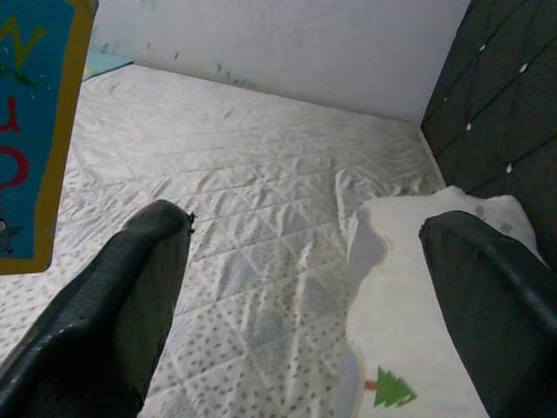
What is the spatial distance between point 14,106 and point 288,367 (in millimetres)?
441

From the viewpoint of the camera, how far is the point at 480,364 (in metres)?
0.078

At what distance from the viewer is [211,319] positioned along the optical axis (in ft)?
1.769

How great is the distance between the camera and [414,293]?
45.3 cm

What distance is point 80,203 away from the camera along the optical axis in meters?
0.708

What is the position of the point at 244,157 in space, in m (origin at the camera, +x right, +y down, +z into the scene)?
(-0.090, -0.132, 0.957)

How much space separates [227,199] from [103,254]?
72.7cm

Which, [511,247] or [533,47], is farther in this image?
[533,47]

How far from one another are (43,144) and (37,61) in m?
0.047

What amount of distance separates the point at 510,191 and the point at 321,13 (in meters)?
0.894

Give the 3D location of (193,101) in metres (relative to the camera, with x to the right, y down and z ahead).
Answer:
(-0.291, -0.360, 1.221)

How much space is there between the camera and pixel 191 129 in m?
1.044

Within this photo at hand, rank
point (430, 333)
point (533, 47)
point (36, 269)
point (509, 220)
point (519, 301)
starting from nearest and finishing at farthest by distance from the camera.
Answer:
point (519, 301), point (36, 269), point (430, 333), point (509, 220), point (533, 47)

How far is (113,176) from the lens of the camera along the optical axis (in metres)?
0.799

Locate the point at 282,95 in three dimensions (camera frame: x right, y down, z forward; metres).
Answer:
(0.015, -0.441, 1.414)

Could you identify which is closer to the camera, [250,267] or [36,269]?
[36,269]

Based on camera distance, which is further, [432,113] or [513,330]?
[432,113]

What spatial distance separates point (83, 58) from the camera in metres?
0.230

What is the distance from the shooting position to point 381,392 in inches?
15.00

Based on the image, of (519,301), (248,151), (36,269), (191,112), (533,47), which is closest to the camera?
(519,301)

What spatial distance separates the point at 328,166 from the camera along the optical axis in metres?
0.990

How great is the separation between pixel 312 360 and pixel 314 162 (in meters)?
0.593

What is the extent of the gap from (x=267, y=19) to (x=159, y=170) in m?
0.777
